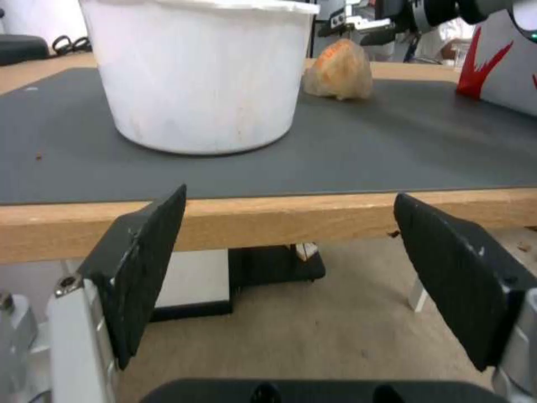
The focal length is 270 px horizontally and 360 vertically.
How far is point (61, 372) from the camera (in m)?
0.06
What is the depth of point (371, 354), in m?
1.01
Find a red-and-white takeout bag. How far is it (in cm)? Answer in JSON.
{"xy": [504, 61], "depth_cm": 41.0}
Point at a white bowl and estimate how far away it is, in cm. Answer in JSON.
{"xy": [202, 72], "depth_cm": 20.9}
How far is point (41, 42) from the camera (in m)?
0.55
